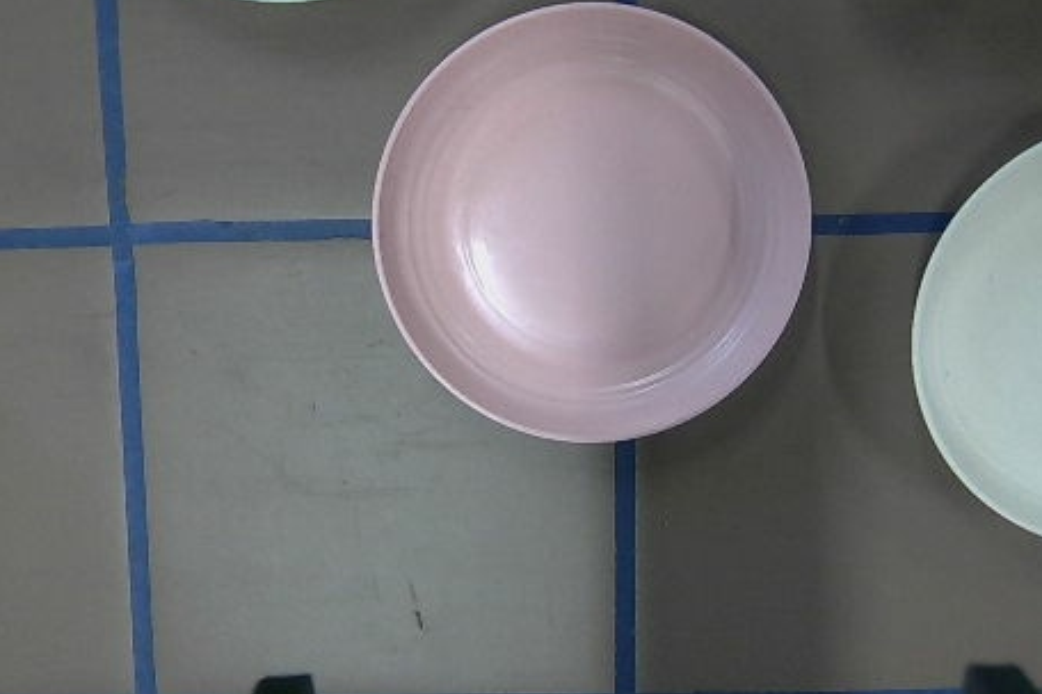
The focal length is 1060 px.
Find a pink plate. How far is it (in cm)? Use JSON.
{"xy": [592, 218], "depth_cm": 50.9}
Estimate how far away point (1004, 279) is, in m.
0.502
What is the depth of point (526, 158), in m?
0.506
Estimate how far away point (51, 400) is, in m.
0.521
